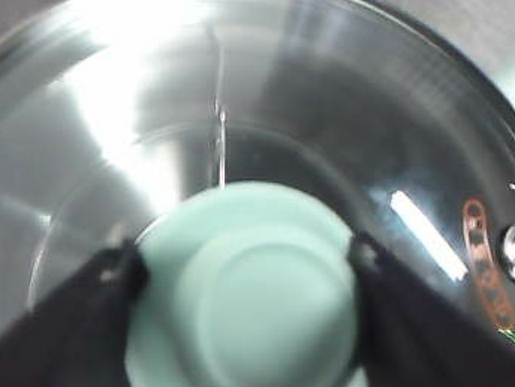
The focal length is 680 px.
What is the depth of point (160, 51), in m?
0.164
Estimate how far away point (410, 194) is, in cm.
16.8
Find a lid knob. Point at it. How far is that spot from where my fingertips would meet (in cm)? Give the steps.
Where the fingertips would meet: pixel (247, 258), depth: about 12.3 cm
Lid knob: pixel (253, 302), depth: about 10.5 cm
Forward = object depth - fingertip depth = 10.5 - 12.3 = -1.8 cm
Right of the fingertips: about 0.1 cm
Down from the fingertips: about 0.2 cm
Distance = sqrt(forward^2 + right^2 + down^2) = sqrt((-1.8)^2 + 0.1^2 + 0.2^2) = 1.8 cm
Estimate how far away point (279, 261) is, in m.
0.106
